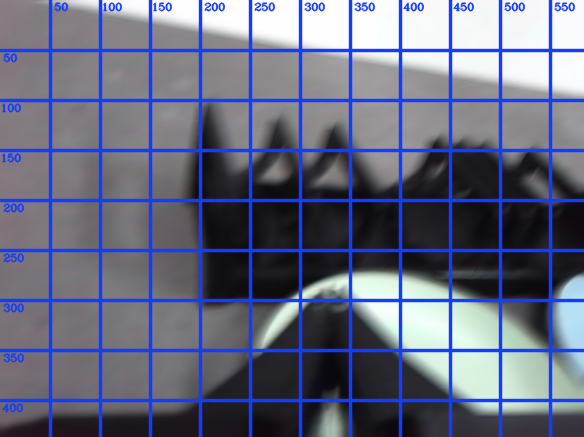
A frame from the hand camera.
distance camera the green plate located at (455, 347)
Its depth is about 35.9 centimetres.
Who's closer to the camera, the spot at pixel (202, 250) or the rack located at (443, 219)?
I'd say the spot at pixel (202, 250).
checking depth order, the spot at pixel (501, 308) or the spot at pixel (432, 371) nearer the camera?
The nearer one is the spot at pixel (432, 371).
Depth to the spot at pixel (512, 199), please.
It's roughly 39.3 centimetres from the lens.
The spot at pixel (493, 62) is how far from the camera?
Around 89.4 centimetres.
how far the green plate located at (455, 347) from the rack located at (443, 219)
approx 11.7 centimetres
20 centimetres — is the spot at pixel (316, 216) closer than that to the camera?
No.
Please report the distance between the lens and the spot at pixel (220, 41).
The depth is 72.4 centimetres.
